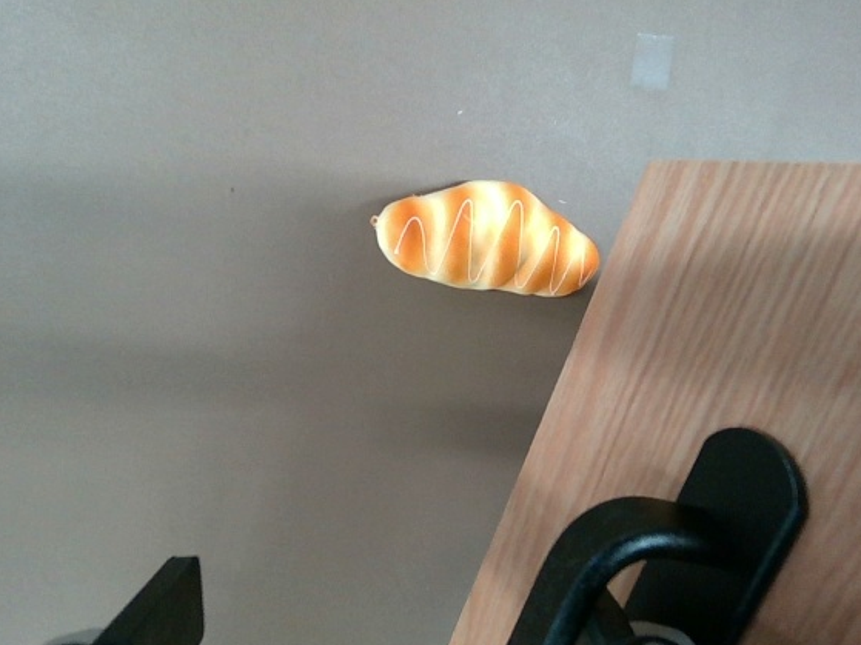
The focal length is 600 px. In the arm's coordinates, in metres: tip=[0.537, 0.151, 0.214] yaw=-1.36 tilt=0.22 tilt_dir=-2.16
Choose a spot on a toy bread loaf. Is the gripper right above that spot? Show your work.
Toy bread loaf: at (487, 239)
Where the gripper would land: (341, 321)
Offset right in the picture ≈ 0.081 m
Offset up in the picture ≈ 0.052 m
Picture right, in the arm's axes = (cos(yaw), sin(yaw)) = (cos(-1.36), sin(-1.36)) = (0.209, -0.978)
Picture up, in the arm's axes = (-sin(yaw), cos(yaw)) = (0.978, 0.209)
Move = offset right × picture right + offset up × picture up = 0.081 × (0.209, -0.978) + 0.052 × (0.978, 0.209) = (0.068, -0.068) m
Goal = tip + move = (0.537, 0.151) + (0.068, -0.068) = (0.605, 0.083) m
Length of the move = √(0.068² + (-0.068)²) = 0.096 m
Lined up (within 0.02 m)? 0.096 ≥ 0.02, so no
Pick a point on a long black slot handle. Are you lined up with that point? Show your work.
Long black slot handle: at (744, 482)
Where the gripper would land: (341, 321)
Offset right in the picture ≈ 0.077 m
Offset up in the picture ≈ 0.033 m (measured in the arm's xy plane; from this camera angle, the point appears below the landing spot)
Picture right, in the arm's axes = (cos(yaw), sin(yaw)) = (cos(-1.36), sin(-1.36)) = (0.209, -0.978)
Picture up, in the arm's axes = (-sin(yaw), cos(yaw)) = (0.978, 0.209)
Move = offset right × picture right + offset up × picture up = 0.077 × (0.209, -0.978) + 0.033 × (0.978, 0.209) = (0.048, -0.068) m
Goal = tip + move = (0.537, 0.151) + (0.048, -0.068) = (0.585, 0.083) m
Length of the move = √(0.048² + (-0.068)²) = 0.083 m
Lined up (within 0.02 m)? 0.083 ≥ 0.02, so no
